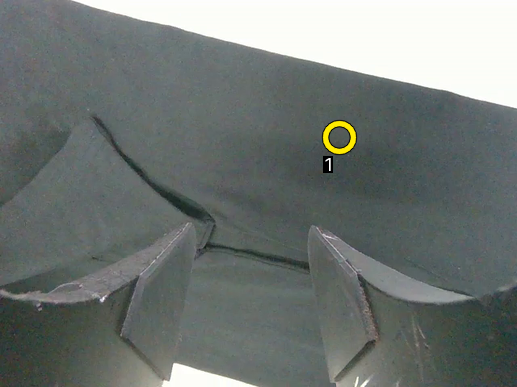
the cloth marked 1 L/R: right
